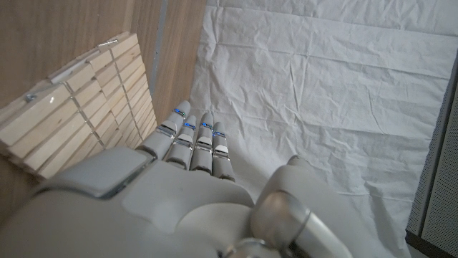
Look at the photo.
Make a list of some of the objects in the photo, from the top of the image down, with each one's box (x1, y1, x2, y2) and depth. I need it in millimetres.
white cloth sheet: [190, 0, 458, 257]; 520 mm
light wooden block: [110, 34, 138, 59]; 165 mm
light wooden block: [115, 44, 140, 70]; 178 mm
light wooden block: [87, 50, 112, 72]; 141 mm
light wooden block: [120, 55, 144, 82]; 181 mm
light wooden block: [95, 62, 117, 87]; 149 mm
light wooden block: [63, 64, 95, 92]; 126 mm
light wooden block: [123, 65, 145, 92]; 202 mm
light wooden block: [127, 74, 148, 100]; 210 mm
light wooden block: [102, 76, 121, 96]; 164 mm
light wooden block: [74, 80, 101, 107]; 131 mm
light wooden block: [107, 87, 125, 108]; 166 mm
light wooden block: [115, 105, 130, 125]; 190 mm
light wooden block: [95, 112, 115, 137]; 166 mm
light wooden block: [24, 113, 84, 171]; 110 mm
light wooden block: [100, 121, 119, 145]; 169 mm
light wooden block: [38, 124, 91, 178]; 118 mm
light wooden block: [62, 133, 98, 170]; 148 mm

